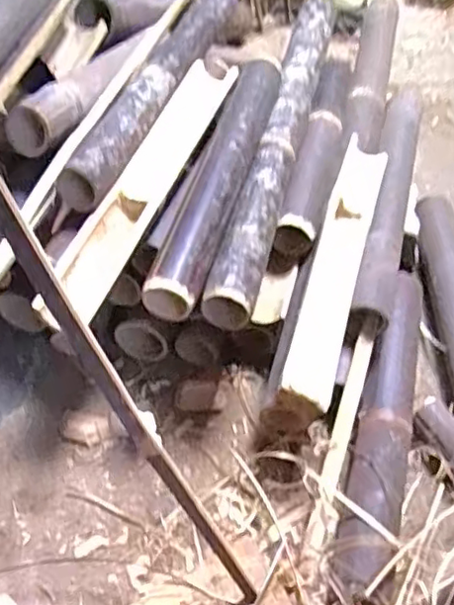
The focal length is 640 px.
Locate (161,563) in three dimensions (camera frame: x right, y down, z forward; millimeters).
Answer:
(-75, 300, 708)

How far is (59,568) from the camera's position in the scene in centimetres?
69.0

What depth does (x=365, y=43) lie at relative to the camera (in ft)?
4.093

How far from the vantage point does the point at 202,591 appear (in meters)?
0.655

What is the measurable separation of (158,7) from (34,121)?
422 millimetres

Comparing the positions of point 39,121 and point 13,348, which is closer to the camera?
point 39,121

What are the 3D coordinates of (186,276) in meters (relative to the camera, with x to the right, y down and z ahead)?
(-0.045, -0.027, 0.713)

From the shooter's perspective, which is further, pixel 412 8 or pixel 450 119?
pixel 412 8

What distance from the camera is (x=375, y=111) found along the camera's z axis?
1.096m

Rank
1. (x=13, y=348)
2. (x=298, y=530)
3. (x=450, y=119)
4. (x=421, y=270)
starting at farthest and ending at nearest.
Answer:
(x=450, y=119) > (x=421, y=270) > (x=13, y=348) > (x=298, y=530)

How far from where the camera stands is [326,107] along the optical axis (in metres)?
1.051

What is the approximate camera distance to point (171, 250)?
73.8 centimetres

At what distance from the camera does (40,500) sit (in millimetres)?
743

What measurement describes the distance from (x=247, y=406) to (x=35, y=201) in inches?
15.01

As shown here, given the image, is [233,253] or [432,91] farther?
[432,91]

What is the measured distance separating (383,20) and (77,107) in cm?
68.8

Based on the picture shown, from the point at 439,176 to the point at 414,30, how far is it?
486 millimetres

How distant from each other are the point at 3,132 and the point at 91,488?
443 millimetres

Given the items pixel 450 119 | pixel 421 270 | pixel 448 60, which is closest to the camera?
pixel 421 270

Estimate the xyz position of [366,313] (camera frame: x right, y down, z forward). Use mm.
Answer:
(175, 16, 829)

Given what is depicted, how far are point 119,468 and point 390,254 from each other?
18.35 inches

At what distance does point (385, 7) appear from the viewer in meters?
1.273

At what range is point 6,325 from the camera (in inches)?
34.15
